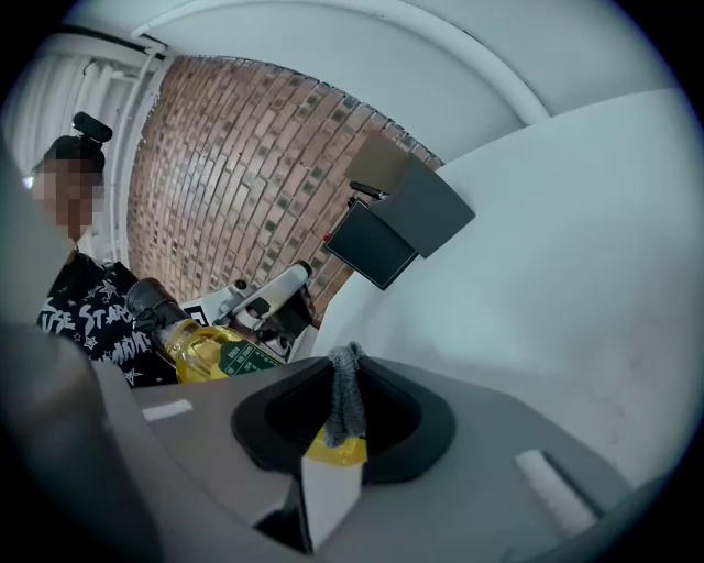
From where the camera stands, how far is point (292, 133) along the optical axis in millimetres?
460

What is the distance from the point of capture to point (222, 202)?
1.894ft

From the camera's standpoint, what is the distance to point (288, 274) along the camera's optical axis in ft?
0.562

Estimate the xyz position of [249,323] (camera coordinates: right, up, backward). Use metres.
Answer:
(-0.122, -0.060, -0.181)

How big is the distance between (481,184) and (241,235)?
78.8cm

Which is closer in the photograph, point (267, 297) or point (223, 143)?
point (267, 297)

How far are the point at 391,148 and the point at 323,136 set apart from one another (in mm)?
434

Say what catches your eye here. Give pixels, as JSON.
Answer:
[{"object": "bottle", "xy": [205, 346]}]

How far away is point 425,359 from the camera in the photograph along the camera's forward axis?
112mm

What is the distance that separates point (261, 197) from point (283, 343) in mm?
582

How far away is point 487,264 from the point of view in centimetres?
10.7

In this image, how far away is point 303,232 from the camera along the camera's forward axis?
60.5cm

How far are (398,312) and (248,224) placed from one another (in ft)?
2.247

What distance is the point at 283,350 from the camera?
0.683ft

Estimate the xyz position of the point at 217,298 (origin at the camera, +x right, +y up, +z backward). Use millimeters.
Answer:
(-175, -31, -186)

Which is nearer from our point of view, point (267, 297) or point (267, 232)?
point (267, 297)

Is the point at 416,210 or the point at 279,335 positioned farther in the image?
the point at 279,335

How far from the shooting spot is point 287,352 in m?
0.215
